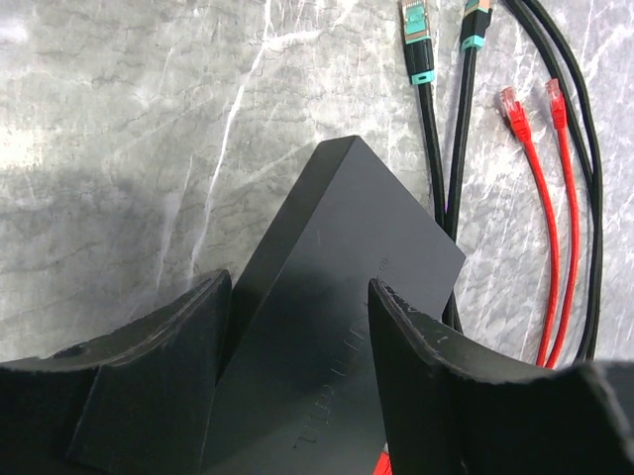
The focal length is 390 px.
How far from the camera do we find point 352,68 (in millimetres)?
184

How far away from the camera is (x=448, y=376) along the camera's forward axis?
2.46 inches

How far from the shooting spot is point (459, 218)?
24.5cm

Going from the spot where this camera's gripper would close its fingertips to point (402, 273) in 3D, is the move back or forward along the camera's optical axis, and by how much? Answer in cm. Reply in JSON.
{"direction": "forward", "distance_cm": 2.6}

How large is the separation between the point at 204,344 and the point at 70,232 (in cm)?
5.7

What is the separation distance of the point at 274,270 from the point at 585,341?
0.378 metres

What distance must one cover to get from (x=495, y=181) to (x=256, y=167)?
0.606 feet

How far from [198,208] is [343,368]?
8.7 centimetres

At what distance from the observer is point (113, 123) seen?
4.99 inches

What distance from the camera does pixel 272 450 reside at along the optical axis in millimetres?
146

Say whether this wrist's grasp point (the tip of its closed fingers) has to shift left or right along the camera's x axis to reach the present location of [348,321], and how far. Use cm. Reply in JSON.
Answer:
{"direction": "right", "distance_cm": 1.9}

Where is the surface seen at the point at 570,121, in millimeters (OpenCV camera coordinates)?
(217, -101, 326)

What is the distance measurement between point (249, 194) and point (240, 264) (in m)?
0.029

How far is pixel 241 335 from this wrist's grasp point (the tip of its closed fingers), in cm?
3.0

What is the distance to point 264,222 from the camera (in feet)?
0.536

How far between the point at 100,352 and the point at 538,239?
0.326m

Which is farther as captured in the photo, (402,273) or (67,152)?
(402,273)

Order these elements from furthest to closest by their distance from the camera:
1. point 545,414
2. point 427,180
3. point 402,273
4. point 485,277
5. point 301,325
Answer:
point 485,277 → point 427,180 → point 402,273 → point 301,325 → point 545,414

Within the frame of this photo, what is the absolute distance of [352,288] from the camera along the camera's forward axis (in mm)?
159

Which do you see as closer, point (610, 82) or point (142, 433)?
point (142, 433)

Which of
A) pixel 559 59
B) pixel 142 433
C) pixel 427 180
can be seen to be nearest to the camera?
pixel 142 433

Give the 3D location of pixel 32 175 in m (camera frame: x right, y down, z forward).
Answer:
(-0.085, -0.019, 0.115)

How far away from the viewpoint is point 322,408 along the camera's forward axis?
15.7 centimetres

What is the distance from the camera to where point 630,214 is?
44.9 cm

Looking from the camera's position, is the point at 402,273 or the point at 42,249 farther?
the point at 402,273

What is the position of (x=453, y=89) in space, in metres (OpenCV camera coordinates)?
(0.083, -0.091, 0.231)

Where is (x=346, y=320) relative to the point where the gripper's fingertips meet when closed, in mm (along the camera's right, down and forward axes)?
(18, 15, 10)
